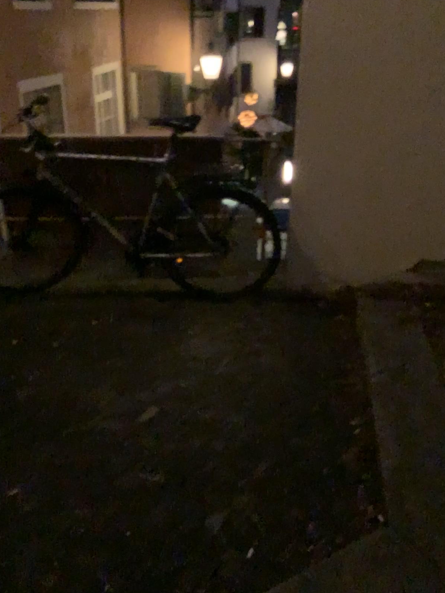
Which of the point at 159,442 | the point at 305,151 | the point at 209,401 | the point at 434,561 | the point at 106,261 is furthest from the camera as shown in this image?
the point at 106,261

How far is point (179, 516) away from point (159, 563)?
0.69 ft

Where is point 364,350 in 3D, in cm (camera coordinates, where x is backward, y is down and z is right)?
(-292, 26, 69)

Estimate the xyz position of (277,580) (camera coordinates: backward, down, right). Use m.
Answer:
(-1.77, 0.84, 0.16)

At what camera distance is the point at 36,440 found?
2.38 m

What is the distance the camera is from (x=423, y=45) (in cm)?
289

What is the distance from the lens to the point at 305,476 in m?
2.18

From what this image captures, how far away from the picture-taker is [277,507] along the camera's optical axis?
2049mm

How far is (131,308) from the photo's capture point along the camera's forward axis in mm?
3436

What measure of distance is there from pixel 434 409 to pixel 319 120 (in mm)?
1586

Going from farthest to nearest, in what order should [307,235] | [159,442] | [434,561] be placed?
[307,235]
[159,442]
[434,561]

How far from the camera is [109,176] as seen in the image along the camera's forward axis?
3.38 m

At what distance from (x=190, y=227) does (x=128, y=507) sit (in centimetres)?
176

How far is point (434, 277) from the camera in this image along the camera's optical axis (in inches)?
133

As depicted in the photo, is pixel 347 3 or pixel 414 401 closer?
pixel 414 401

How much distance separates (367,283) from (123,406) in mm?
1615

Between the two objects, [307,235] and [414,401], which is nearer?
[414,401]

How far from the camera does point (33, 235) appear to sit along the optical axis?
352cm

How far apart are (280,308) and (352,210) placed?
68 centimetres

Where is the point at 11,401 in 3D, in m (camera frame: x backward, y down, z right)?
(-2.62, 0.45, -0.91)

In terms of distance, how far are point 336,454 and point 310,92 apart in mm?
1799

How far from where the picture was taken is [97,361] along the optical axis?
2.92 m
